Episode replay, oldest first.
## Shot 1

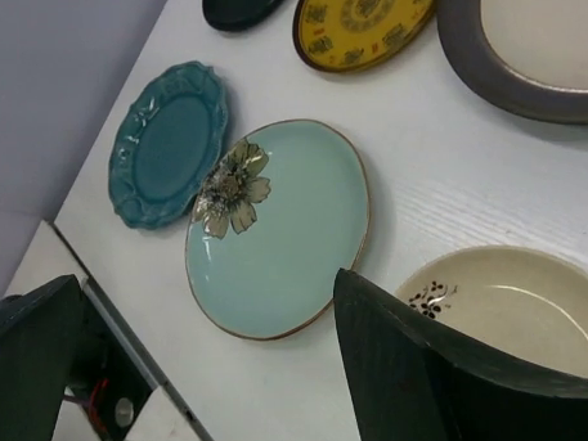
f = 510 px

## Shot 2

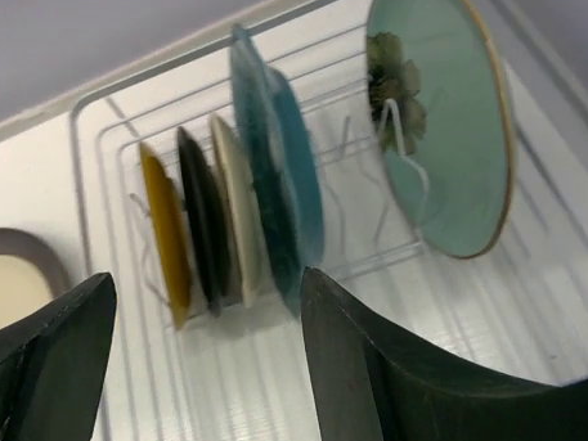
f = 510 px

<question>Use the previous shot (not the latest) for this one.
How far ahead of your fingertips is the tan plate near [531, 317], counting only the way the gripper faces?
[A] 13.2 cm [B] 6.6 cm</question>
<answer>[B]</answer>
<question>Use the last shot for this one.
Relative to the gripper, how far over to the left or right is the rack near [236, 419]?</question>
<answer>1.4 cm to the right.</answer>
